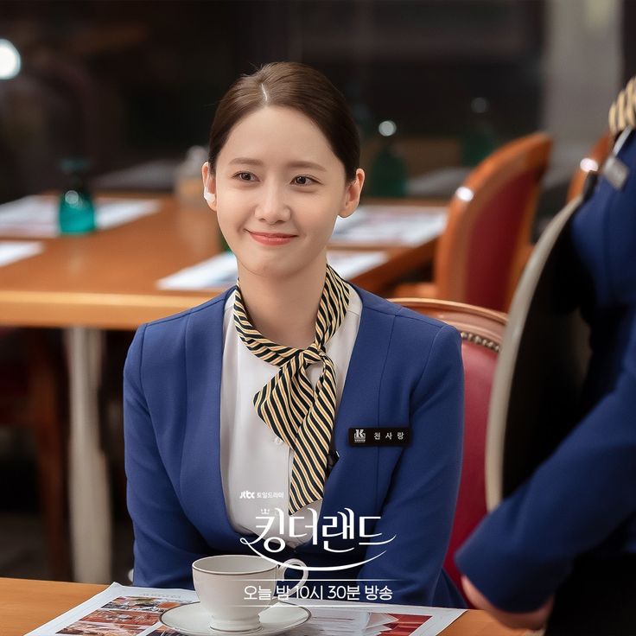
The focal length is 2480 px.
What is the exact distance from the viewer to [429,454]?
2418 millimetres

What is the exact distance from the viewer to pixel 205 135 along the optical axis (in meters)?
7.92

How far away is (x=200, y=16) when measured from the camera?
7.75 m

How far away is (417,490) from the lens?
2.40 metres

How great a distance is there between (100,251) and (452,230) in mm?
1028

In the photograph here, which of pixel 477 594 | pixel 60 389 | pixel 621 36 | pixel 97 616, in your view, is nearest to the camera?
pixel 477 594

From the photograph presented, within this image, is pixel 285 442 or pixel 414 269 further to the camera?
pixel 414 269

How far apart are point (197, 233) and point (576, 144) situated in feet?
4.96

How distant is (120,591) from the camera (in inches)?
89.7

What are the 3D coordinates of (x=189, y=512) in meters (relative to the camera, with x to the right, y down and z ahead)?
(-0.13, 0.19, 2.47)

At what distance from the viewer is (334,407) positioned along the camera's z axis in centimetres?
235

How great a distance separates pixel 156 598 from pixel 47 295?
272 centimetres

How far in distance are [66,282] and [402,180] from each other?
107 inches

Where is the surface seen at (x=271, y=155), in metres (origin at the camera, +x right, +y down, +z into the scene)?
(-0.04, -0.15, 2.26)

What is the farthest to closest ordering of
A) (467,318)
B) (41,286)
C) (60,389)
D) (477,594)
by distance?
1. (60,389)
2. (41,286)
3. (467,318)
4. (477,594)

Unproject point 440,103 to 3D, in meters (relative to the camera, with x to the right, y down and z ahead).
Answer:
(0.37, -0.66, 7.57)

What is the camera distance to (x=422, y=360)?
2453 millimetres

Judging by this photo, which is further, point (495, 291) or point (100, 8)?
point (100, 8)

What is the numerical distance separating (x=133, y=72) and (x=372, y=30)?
0.81 metres

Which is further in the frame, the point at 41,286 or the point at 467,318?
the point at 41,286

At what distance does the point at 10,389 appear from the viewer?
5.73 m

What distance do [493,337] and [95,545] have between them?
236cm

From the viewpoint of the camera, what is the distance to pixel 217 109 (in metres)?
2.43
